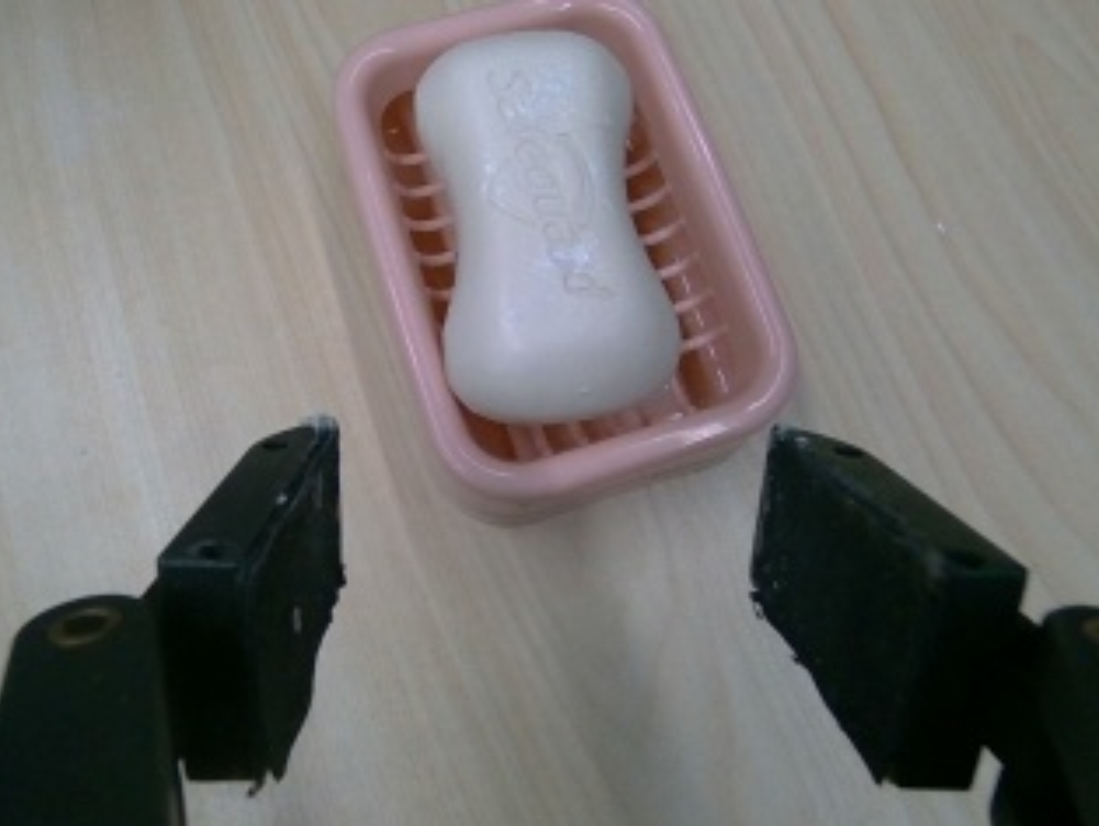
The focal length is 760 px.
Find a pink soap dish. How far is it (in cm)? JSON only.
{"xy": [530, 470], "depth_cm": 16.1}
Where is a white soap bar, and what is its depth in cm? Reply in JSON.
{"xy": [561, 323], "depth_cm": 15.2}
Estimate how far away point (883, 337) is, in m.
0.204
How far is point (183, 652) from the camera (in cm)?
6.8
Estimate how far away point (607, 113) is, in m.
0.165
